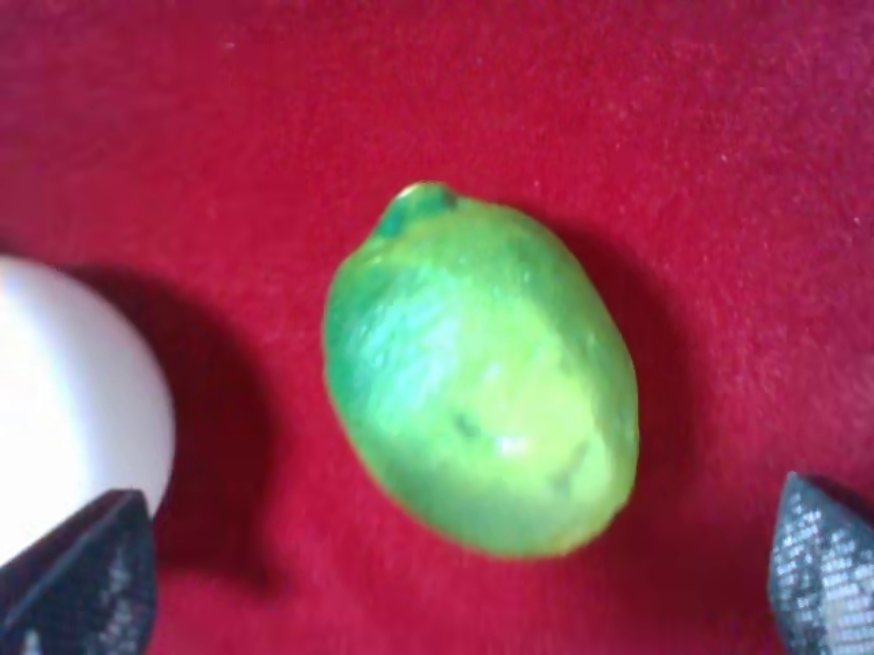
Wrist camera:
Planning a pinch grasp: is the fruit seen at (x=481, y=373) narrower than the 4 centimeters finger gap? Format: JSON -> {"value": false}
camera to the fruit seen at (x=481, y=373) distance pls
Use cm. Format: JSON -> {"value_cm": 15.5}
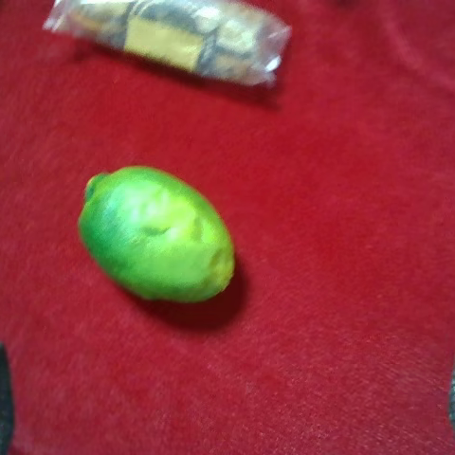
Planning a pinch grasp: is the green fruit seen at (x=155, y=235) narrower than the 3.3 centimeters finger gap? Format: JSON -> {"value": false}
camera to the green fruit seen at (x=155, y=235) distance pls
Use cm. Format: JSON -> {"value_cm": 27.8}
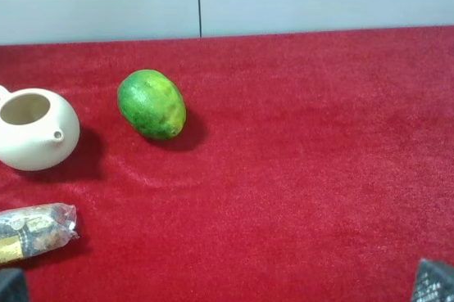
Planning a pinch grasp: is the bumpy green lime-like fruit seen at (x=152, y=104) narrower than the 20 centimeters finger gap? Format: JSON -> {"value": true}
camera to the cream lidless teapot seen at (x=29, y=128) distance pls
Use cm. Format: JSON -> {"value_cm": 47.0}
